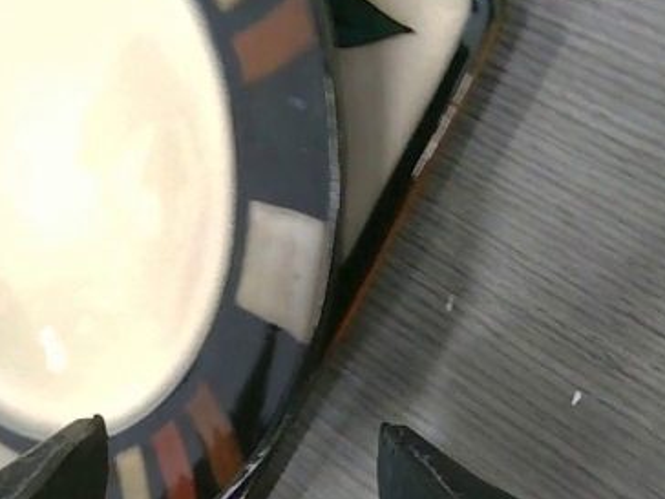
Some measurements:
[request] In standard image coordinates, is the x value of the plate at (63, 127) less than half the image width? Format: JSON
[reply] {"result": "yes"}
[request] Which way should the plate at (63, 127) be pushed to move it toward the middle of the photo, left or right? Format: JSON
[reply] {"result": "right"}
